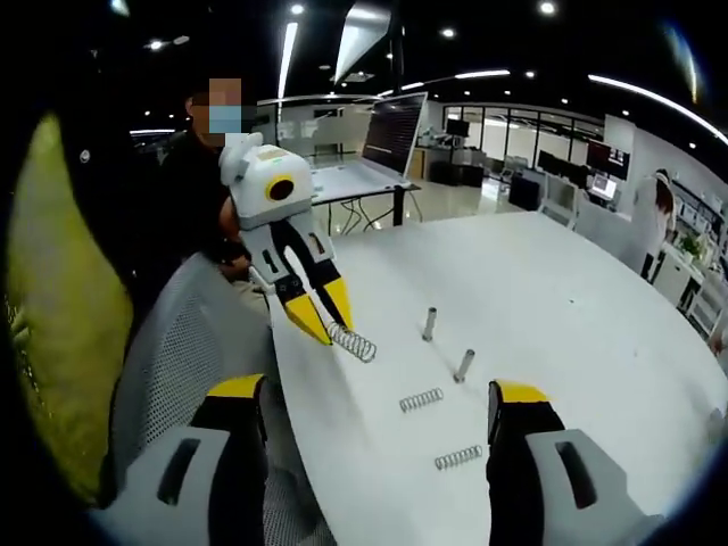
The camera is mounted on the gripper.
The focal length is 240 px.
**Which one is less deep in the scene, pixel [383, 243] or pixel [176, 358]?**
Pixel [176, 358] is in front.

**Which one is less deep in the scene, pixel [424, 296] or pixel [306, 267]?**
Pixel [306, 267] is in front.

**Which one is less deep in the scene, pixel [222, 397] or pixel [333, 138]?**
Pixel [222, 397] is in front.

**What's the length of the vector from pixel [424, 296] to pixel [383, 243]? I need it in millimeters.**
Best guess: 228 mm.

